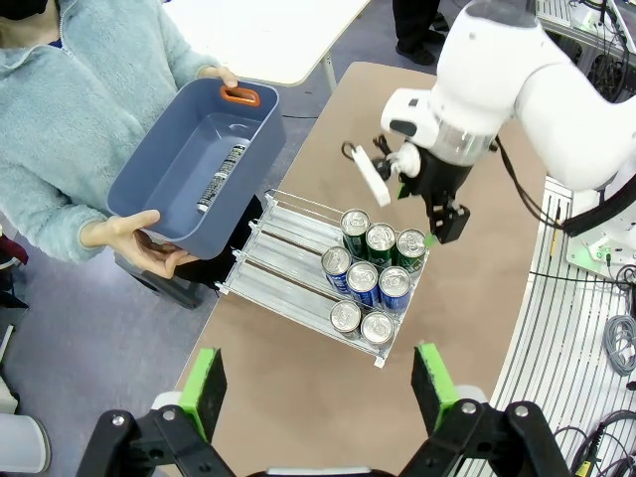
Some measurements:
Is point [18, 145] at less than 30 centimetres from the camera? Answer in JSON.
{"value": false}
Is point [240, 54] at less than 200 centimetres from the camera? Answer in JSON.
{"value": true}
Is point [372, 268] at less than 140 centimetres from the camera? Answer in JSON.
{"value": true}
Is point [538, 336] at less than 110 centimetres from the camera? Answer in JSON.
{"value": true}
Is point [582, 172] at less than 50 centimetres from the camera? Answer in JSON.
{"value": true}
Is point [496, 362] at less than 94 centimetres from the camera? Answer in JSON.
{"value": true}
